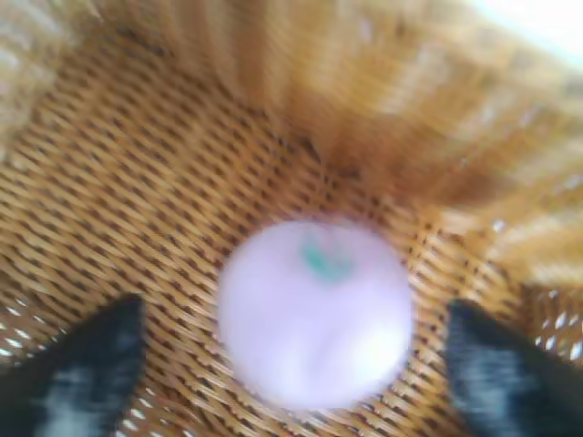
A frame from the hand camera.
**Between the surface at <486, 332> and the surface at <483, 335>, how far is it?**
0.1 centimeters

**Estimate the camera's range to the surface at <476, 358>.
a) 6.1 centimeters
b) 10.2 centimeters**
b

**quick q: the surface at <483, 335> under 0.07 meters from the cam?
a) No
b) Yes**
a

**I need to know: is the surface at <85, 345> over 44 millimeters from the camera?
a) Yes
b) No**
a

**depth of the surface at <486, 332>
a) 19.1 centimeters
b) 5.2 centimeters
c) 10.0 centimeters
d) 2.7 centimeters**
c

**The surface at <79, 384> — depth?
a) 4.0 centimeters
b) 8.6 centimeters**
b

